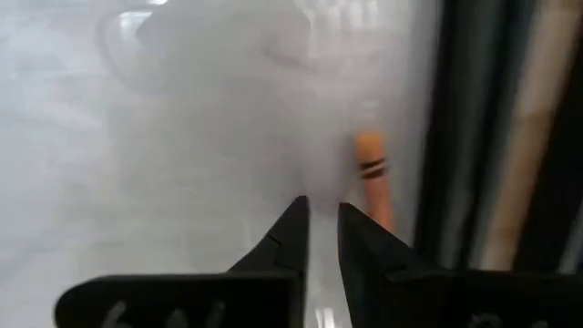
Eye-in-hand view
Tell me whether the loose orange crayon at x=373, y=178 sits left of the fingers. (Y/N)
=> N
